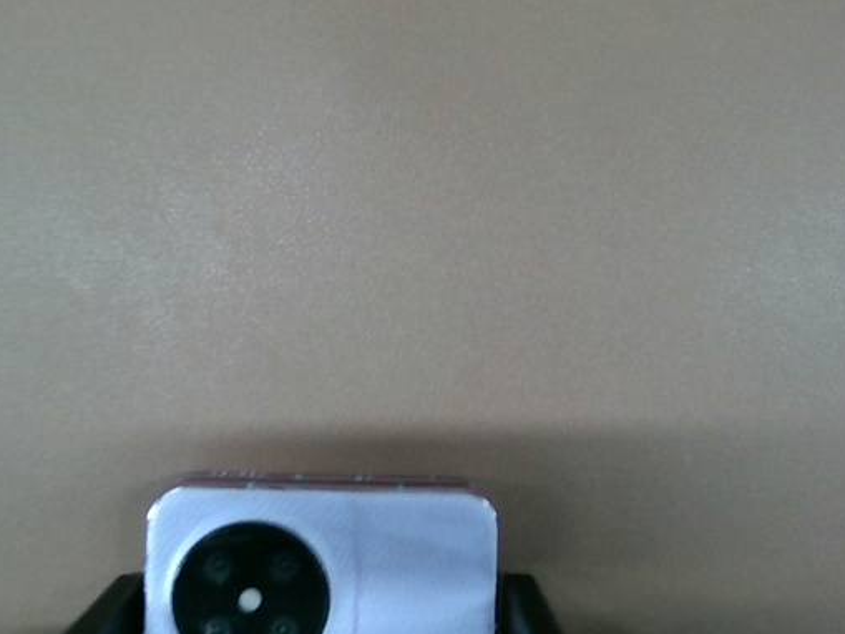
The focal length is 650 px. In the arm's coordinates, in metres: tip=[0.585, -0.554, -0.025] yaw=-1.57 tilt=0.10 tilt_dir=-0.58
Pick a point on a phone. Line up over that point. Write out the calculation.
Phone: pixel (380, 606)
Going straight down, the gripper lands at: (326, 592)
Gap right in the image ≈ 0.011 m
Gap up in the image ≈ 0.010 m, after correcting for the viewing angle (in raw pixels, the point is below the landing spot)
Image right, in the arm's axes = (cos(yaw), sin(yaw)) = (cos(-1.57), sin(-1.57)) = (0.001, -1.000)
Image up, in the arm's axes = (-sin(yaw), cos(yaw)) = (1.000, 0.001)
Move = gap right × image right + gap up × image up = 0.011 × (0.001, -1.000) + 0.010 × (1.000, 0.001) = (0.010, -0.011) m
Target = tip + move = (0.585, -0.554) + (0.010, -0.011) = (0.595, -0.565) m
Length of the move = √(0.010² + (-0.011)²) = 0.015 m
Lined up to begin with (within 0.02 m)? 0.015 < 0.02, so yes
